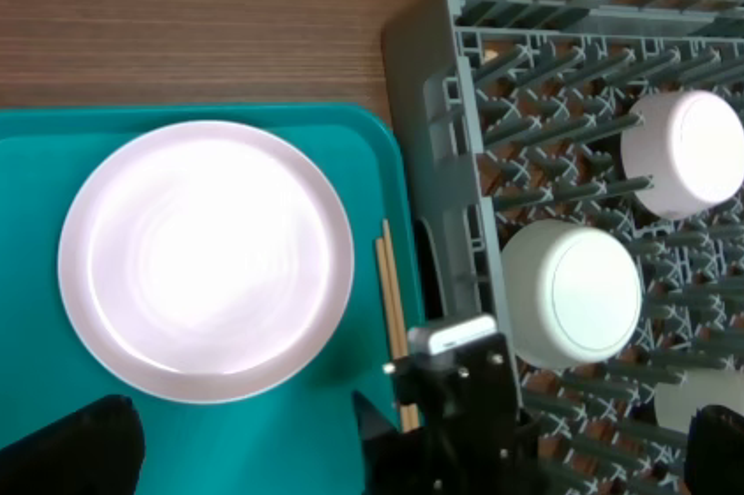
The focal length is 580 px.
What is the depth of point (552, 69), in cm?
48.7
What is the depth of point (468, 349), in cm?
27.6
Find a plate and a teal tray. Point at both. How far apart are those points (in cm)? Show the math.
Plate: pixel (205, 247), depth ≈ 39.2 cm
Teal tray: pixel (251, 474), depth ≈ 39.1 cm
Gap in the image plane ≈ 15.9 cm
Depth gap = 39.2 - 39.1 = 0.1 cm
Distance = √(gap in the image plane² + depth gap²) = √(15.9² + 0.1²) = 15.9 cm
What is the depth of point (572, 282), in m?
0.409
